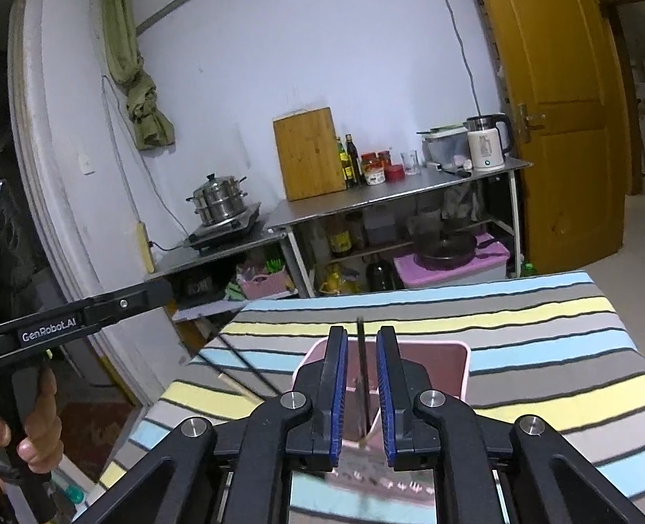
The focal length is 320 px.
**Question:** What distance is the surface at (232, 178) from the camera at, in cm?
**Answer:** About 143.0cm.

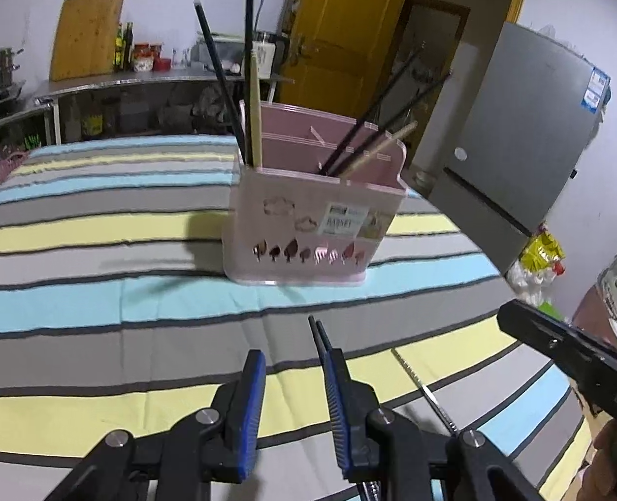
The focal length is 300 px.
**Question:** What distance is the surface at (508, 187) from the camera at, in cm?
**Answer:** About 98.9cm.

